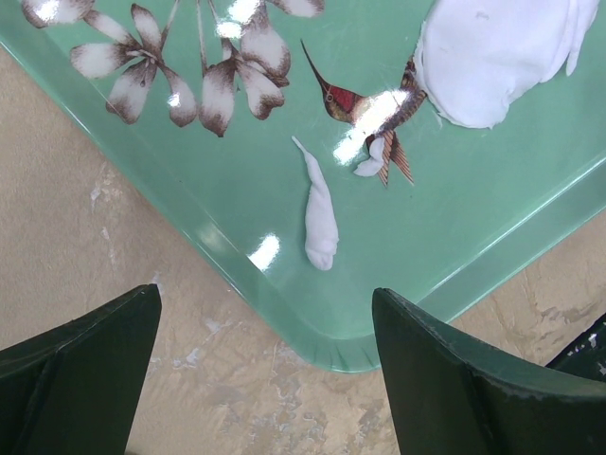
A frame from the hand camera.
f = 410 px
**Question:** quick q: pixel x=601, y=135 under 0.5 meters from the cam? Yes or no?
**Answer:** Yes

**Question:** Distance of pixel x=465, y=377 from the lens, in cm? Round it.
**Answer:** It's roughly 7 centimeters from the lens.

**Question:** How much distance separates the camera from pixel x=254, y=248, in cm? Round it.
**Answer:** It's 20 centimeters away.

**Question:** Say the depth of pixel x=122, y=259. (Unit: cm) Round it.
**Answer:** Roughly 19 centimeters.

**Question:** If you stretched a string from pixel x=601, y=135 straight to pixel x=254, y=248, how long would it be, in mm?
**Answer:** It comes to 195 millimeters.

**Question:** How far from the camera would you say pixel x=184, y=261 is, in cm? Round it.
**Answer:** Looks like 20 centimeters.

